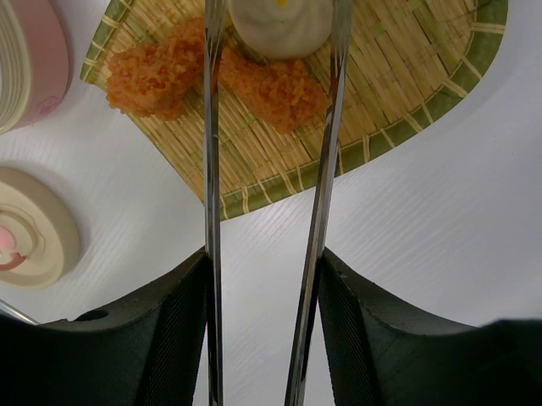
I want the one farther from the camera, pixel (328, 273) or pixel (275, 271).
=> Pixel (275, 271).
I want the one farther from the camera, pixel (351, 128) or pixel (532, 271).
=> Pixel (532, 271).
I want the one farther from the camera, pixel (463, 72) or pixel (148, 228).
=> Pixel (148, 228).
Distance of pixel (60, 211) from the lens?
=> 27.9 centimeters.
Pixel (60, 211) from pixel (463, 72), distance?
=> 30.7 centimeters.
